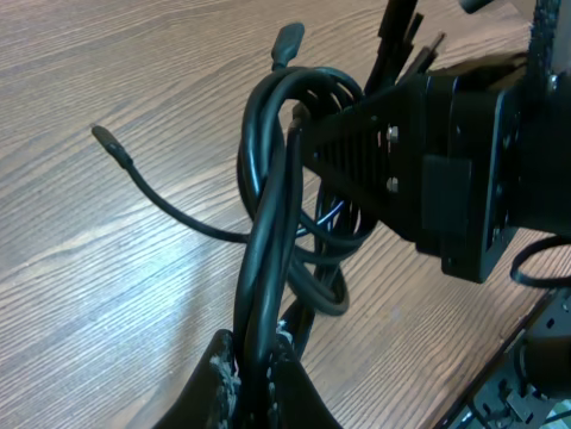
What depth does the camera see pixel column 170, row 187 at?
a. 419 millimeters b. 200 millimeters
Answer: a
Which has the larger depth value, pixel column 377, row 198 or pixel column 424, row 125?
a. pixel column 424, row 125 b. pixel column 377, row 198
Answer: b
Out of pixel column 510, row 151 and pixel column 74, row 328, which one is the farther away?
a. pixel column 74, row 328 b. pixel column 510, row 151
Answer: a
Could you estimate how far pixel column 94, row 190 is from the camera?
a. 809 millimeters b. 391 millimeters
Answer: b
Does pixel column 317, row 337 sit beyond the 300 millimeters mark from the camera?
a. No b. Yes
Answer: b
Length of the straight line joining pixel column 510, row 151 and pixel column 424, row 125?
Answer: 29 millimeters.
